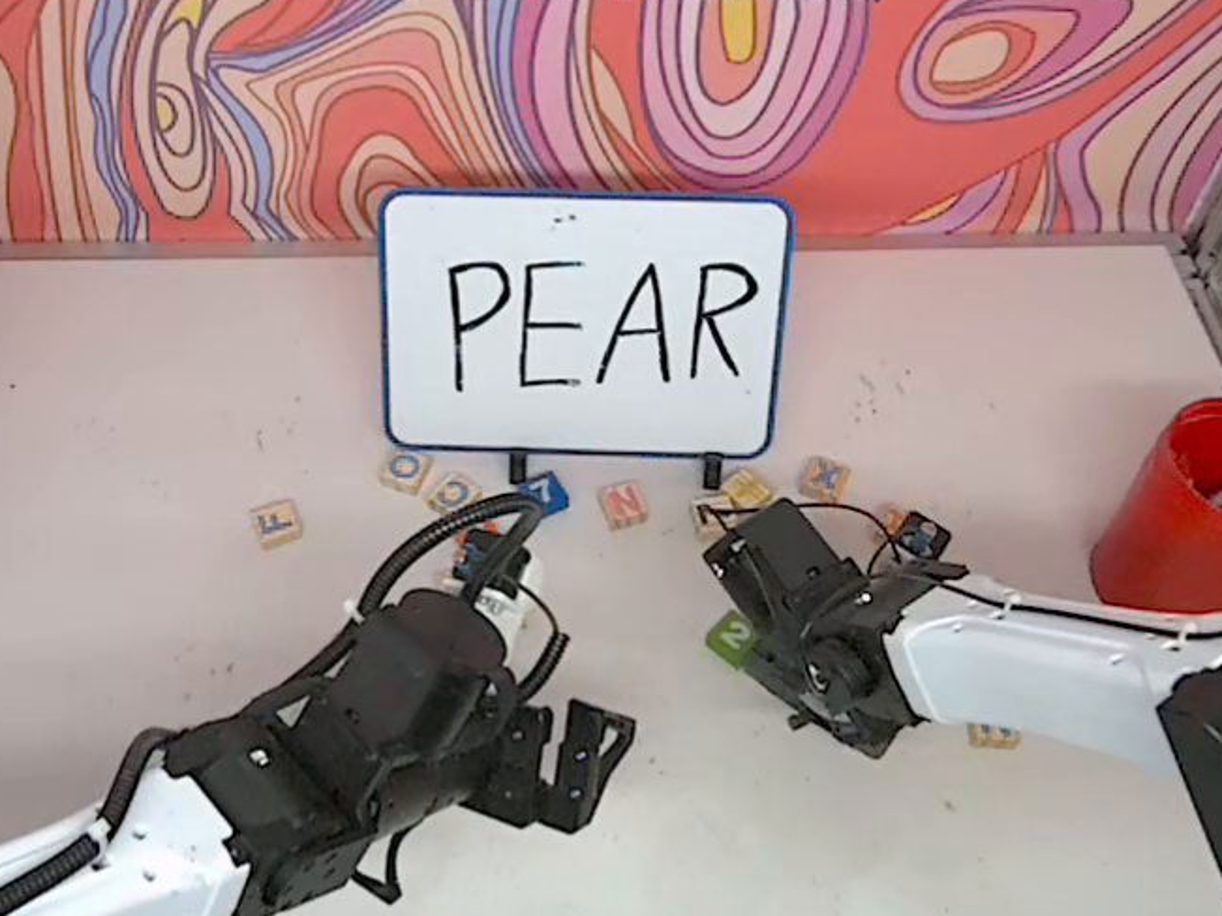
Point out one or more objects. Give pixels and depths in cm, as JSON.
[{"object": "whiteboard with PEAR text", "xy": [556, 323], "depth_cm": 102.4}]
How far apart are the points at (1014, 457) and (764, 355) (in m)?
0.23
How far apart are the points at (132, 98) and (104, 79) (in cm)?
2.8
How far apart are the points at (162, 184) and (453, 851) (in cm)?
63.7
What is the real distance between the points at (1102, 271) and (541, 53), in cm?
55.8
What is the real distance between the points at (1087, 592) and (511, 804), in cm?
51.9
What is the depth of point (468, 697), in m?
0.63
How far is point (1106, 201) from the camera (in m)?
1.25
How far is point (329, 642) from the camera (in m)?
0.65
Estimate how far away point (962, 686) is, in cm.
64.5
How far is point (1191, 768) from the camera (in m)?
0.50
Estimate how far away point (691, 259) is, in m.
0.99
